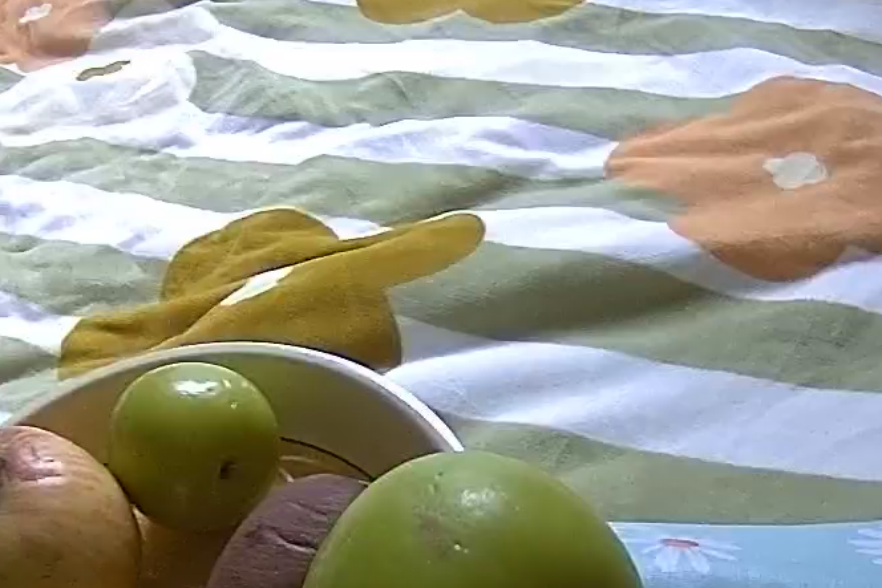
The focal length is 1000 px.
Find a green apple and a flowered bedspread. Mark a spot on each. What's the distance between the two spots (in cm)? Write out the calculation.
Green apple: pixel (191, 436), depth ≈ 28.7 cm
Flowered bedspread: pixel (723, 219), depth ≈ 67.8 cm
Offset in the image plane ≈ 29.8 cm
Depth offset = 67.8 − 28.7 = 39.1 cm
Total distance = √(offset in the image plane² + depth offset²) = √(29.8² + 39.1²) = 49.2 cm
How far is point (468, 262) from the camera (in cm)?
65.5
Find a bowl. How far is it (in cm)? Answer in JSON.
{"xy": [339, 417], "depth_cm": 32.0}
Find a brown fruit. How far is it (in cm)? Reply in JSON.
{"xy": [258, 574], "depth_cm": 26.0}
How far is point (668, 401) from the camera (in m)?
0.584
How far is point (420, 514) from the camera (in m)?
0.124
